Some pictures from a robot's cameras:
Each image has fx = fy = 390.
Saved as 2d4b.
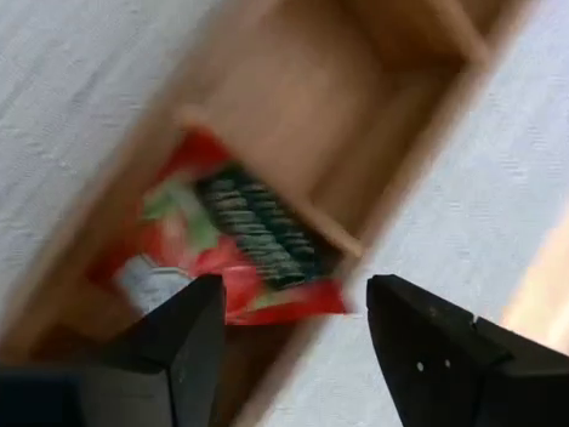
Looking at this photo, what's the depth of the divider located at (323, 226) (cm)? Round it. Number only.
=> 13
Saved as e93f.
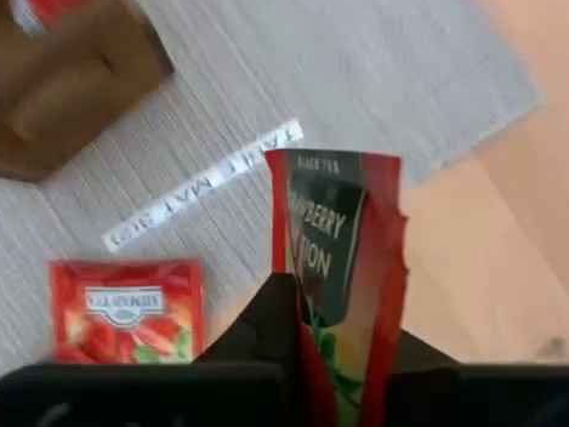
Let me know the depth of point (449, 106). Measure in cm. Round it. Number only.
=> 18
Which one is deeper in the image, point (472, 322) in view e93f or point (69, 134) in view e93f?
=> point (472, 322) in view e93f
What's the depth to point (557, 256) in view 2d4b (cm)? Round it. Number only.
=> 27
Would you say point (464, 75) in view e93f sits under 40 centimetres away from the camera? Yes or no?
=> yes
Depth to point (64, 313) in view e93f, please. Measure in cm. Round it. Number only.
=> 16
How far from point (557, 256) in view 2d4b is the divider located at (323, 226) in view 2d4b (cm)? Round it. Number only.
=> 22
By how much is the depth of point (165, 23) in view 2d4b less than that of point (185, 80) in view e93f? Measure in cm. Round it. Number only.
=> 4
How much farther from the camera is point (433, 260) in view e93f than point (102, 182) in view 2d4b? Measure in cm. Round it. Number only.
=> 5
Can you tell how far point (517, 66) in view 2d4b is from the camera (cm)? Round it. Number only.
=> 22
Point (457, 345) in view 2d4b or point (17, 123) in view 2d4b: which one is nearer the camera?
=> point (457, 345) in view 2d4b
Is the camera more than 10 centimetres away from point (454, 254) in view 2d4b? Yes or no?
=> yes
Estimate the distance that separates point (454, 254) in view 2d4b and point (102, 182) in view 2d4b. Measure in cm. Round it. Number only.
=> 18
